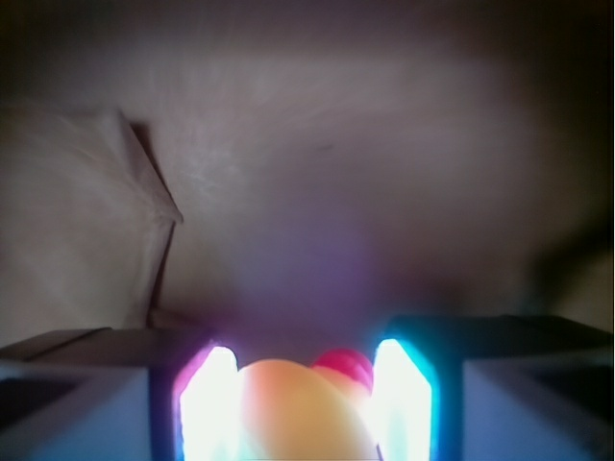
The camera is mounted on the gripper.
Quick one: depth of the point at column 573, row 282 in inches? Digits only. 3.2
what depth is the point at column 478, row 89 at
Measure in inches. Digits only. 2.8
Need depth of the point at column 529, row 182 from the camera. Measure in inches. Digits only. 3.0
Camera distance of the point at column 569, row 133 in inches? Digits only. 2.9
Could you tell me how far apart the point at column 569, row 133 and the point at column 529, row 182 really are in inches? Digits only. 0.6
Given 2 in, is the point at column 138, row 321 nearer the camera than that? No
